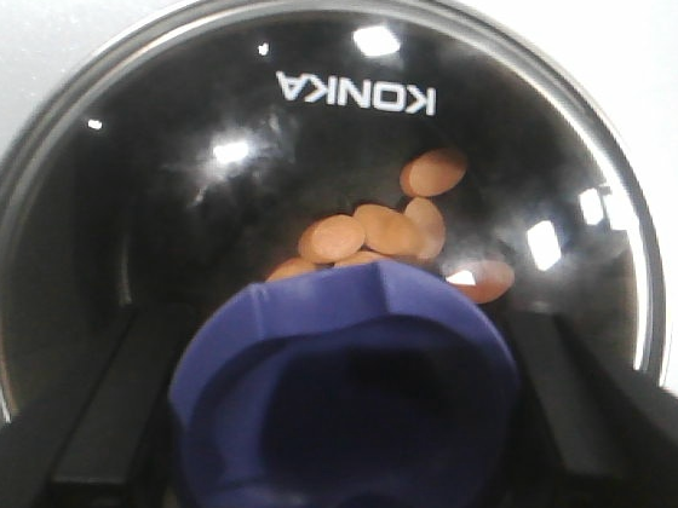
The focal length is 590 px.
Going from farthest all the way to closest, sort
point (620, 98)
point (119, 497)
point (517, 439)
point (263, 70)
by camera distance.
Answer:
point (620, 98) > point (263, 70) > point (517, 439) > point (119, 497)

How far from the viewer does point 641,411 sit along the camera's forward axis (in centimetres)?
7.9

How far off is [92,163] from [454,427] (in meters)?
0.108

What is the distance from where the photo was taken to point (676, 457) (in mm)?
73

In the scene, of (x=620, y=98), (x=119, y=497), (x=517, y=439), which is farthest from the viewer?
(x=620, y=98)

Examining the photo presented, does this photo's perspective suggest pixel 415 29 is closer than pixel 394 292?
No

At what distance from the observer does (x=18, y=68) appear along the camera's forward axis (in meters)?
0.214

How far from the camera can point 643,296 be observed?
0.173m

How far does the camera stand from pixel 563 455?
79 millimetres

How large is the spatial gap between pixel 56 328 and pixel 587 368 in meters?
0.121

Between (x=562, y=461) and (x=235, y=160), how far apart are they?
0.353 feet

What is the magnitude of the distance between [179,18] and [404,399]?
0.363 feet

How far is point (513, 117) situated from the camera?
0.163 m

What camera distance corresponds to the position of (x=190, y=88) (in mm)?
148

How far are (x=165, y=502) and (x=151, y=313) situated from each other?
3.0 cm

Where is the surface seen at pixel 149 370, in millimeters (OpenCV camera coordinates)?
(-28, 17, 91)

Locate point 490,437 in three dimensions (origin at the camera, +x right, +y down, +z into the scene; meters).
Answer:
(0.023, 0.028, 0.093)

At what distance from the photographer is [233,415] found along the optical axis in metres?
0.090

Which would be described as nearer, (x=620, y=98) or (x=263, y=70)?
(x=263, y=70)

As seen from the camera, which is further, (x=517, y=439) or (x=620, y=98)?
(x=620, y=98)

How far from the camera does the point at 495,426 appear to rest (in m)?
0.092

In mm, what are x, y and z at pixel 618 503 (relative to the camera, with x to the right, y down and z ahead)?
(35, 32, 78)

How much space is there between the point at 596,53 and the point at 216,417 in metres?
0.210
